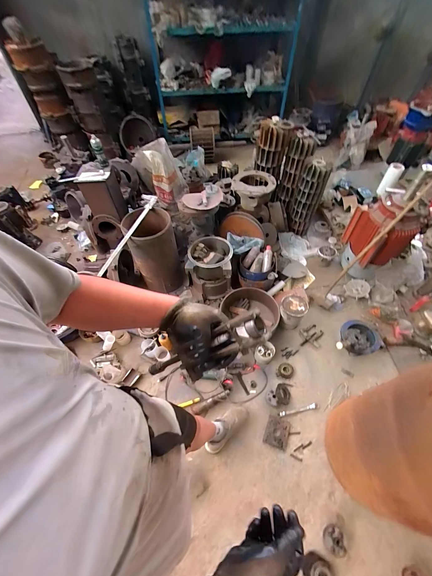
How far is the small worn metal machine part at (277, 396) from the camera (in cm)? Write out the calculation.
Opposite edges: (266, 395), (291, 395)
True size ≈ 15.4 cm
Size in pixels = 291 − 266 = 25 px
Focal length ≈ 230 px
Depth = focal length × true size ÷ size in pixels = 230 × 15.4 ÷ 25 = 141.7 cm
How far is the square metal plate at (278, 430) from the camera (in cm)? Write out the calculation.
Opposite edges: (281, 417), (272, 447)
True size ≈ 18.0 cm
Size in pixels = √((281 − 272)² + (447 − 417)²) = 31 px
Depth = focal length × true size ÷ size in pixels = 230 × 18.0 ÷ 31 = 133.5 cm
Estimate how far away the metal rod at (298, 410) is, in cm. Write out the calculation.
Opposite edges: (278, 415), (318, 405)
True size ≈ 24.7 cm
Size in pixels = √((318 − 278)² + (415 − 405)²) = 41 px
Depth = focal length × true size ÷ size in pixels = 230 × 24.7 ÷ 41 = 138.6 cm
